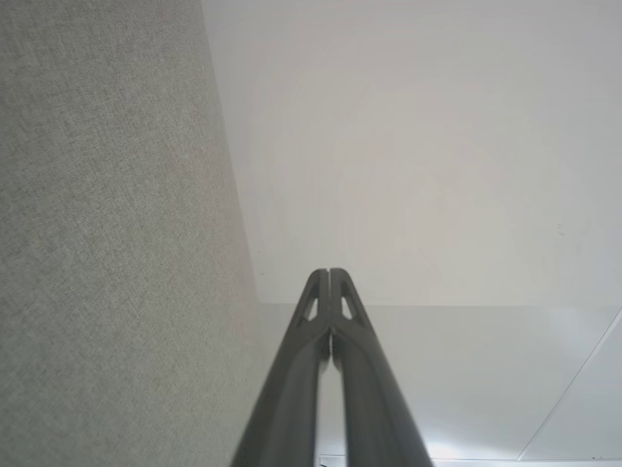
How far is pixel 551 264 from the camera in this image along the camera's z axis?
2.190 feet

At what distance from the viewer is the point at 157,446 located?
0.244 m

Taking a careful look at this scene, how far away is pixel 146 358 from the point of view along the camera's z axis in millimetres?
226

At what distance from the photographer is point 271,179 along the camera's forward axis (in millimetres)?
636

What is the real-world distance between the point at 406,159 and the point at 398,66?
16.2 centimetres

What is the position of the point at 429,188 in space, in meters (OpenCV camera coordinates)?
(0.232, -0.089, 0.613)

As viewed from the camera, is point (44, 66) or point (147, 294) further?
point (147, 294)

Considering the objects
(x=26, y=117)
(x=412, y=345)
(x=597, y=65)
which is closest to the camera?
(x=26, y=117)

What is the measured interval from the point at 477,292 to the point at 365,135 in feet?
1.558

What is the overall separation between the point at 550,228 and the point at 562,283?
0.161 metres

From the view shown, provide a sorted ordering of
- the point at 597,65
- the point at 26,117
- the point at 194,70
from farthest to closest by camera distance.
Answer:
the point at 597,65, the point at 194,70, the point at 26,117

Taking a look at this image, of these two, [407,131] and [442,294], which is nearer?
[407,131]

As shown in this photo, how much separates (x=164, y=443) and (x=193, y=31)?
344mm

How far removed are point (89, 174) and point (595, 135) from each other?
0.696m

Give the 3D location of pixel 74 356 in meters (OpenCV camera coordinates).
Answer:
(-0.119, 0.062, 0.169)

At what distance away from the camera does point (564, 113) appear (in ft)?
1.607

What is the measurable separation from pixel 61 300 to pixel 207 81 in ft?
0.818

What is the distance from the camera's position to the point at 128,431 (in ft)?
0.698

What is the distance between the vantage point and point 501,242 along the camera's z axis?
2.144 feet

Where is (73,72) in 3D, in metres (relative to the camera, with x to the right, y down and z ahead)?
(-0.116, -0.079, 0.158)

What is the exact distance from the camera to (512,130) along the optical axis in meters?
0.523

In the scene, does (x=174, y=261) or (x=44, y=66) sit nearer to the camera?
(x=44, y=66)

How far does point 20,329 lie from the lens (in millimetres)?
141
